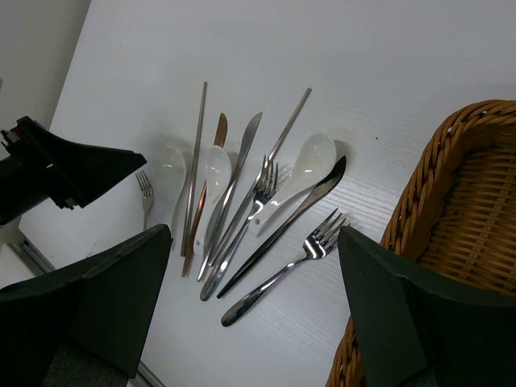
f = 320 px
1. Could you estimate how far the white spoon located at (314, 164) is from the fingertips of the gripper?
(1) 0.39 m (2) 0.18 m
(2)
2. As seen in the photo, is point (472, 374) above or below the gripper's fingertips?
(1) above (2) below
(2)
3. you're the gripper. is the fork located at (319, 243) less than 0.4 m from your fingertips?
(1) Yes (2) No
(1)
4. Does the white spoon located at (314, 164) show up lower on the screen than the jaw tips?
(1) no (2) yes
(1)
